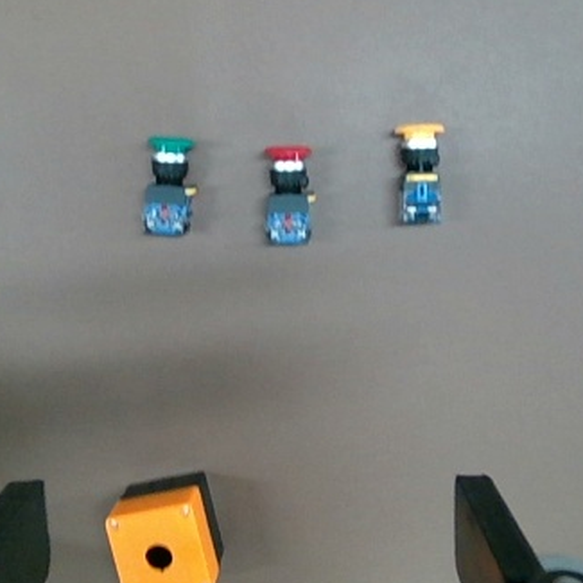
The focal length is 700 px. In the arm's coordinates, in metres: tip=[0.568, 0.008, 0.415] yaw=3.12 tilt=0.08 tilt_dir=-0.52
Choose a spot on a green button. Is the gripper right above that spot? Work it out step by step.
Green button: at (169, 182)
Going straight down, the gripper lands at: (315, 270)
Error right in the picture ≈ -0.117 m
Error up in the picture ≈ 0.075 m
Picture right, in the arm's axes = (cos(yaw), sin(yaw)) = (cos(3.12), sin(3.12)) = (-1.000, 0.022)
Picture up, in the arm's axes = (-sin(yaw), cos(yaw)) = (-0.022, -1.000)
Move = error right × picture right + error up × picture up = -0.117 × (-1.000, 0.022) + 0.075 × (-0.022, -1.000) = (0.115, -0.078) m
New position = tip + move = (0.568, 0.008) + (0.115, -0.078) = (0.683, -0.070) m
Distance to move = √(0.115² + (-0.078)²) = 0.139 m
Lined up (within 0.02 m)? 0.139 ≥ 0.02, so no
